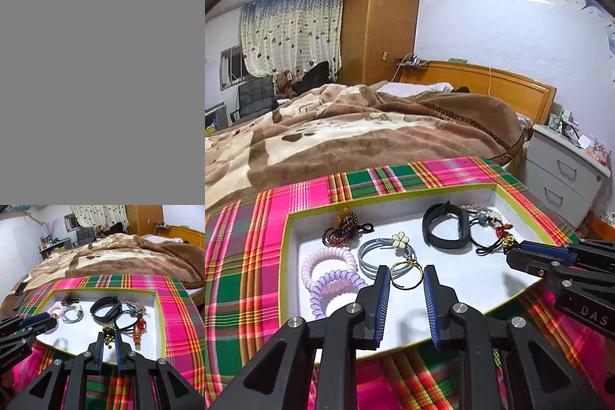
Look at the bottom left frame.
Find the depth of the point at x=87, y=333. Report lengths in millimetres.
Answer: Around 179 millimeters.
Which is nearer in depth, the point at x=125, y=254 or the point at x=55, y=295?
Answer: The point at x=55, y=295.
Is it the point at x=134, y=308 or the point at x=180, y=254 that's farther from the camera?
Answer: The point at x=180, y=254.
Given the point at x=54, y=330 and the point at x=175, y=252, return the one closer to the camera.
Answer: The point at x=54, y=330.
